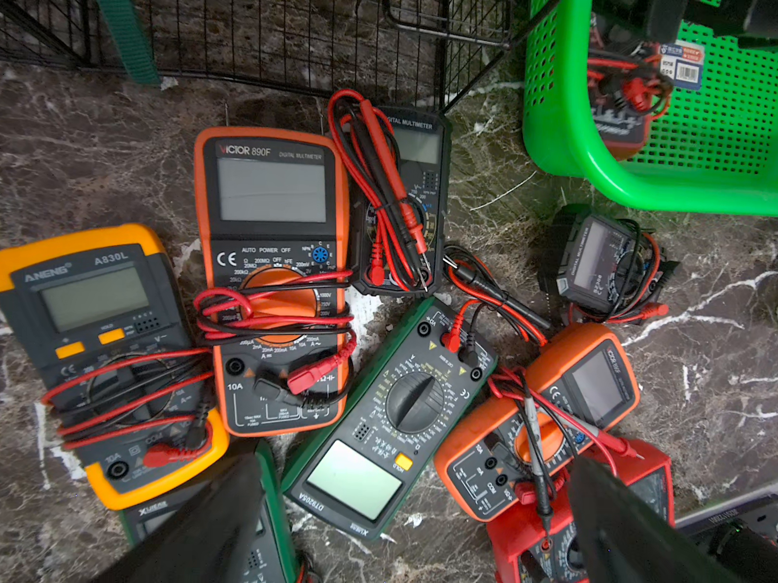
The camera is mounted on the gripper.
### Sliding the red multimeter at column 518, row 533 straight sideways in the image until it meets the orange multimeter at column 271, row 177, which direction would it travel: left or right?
Left.

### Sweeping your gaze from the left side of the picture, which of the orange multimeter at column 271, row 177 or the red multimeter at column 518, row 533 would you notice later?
The red multimeter.

